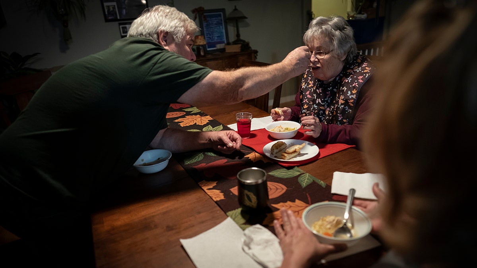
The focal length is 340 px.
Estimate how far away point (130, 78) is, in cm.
108.3
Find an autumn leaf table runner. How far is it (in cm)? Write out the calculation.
Position in the image: (228, 166)
Endpoints: (168, 123), (341, 199)
Apparent size = √((341 − 168)² + (199 − 123)²) = 189 px
Physical size ≈ 61.7 cm
Distance from the camera = focal length × physical size / apparent size = 340 × 61.7 / 189 = 111.0 cm
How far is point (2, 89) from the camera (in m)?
1.85
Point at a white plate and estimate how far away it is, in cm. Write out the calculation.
Position in the image: (303, 152)
Endpoints: (263, 149), (319, 150)
Apparent size = √((319 − 263)² + (150 − 149)²) = 56 px
Physical size ≈ 20.5 cm
Distance from the camera = focal length × physical size / apparent size = 340 × 20.5 / 56 = 124.5 cm
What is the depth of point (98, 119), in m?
1.08
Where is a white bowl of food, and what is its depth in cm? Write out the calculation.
Position in the image: (334, 220)
Endpoints: (301, 216), (370, 228)
Apparent size = √((370 − 301)² + (228 − 216)²) = 70 px
Physical size ≈ 16.9 cm
Distance from the camera = focal length × physical size / apparent size = 340 × 16.9 / 70 = 82.1 cm
